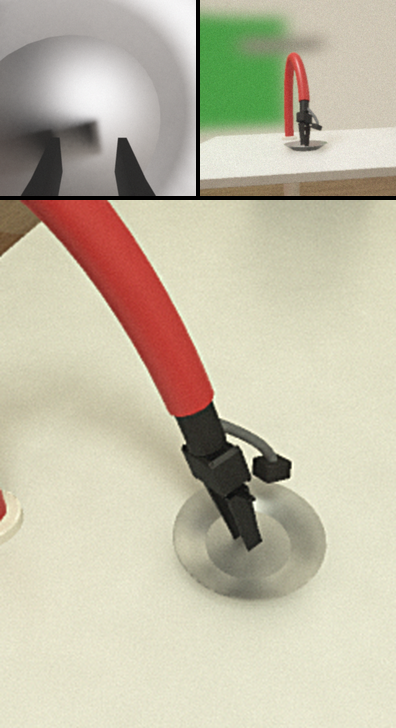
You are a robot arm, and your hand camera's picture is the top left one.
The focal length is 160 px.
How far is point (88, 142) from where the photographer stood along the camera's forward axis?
0.091 meters

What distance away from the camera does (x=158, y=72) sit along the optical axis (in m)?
0.096

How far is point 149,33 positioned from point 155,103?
4.3 cm

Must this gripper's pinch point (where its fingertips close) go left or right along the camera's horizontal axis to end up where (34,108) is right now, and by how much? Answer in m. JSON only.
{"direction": "left", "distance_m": 0.026}

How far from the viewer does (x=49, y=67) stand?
0.244 feet

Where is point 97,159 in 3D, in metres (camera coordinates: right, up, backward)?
(-0.001, -0.037, -0.096)

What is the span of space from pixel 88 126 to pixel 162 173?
0.219 feet

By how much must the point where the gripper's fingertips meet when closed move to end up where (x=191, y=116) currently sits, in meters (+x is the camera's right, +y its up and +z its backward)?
(0.065, 0.017, -0.026)

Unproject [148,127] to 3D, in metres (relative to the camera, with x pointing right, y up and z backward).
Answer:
(0.032, -0.019, -0.106)

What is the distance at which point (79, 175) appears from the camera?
94mm

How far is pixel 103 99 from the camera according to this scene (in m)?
0.089

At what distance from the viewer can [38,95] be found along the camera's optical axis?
0.247 feet

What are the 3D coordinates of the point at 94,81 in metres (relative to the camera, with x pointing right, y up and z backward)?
(-0.002, 0.009, -0.085)

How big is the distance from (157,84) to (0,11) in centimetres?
8.6

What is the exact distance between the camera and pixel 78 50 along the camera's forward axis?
7.8cm

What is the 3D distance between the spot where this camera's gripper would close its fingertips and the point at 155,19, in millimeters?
75

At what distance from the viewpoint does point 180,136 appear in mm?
111

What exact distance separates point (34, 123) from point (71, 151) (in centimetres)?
2.6

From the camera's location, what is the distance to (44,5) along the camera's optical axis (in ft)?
0.210

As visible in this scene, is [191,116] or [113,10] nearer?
[113,10]

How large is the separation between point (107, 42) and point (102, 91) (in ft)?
0.084

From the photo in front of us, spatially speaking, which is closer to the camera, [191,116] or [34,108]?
[34,108]
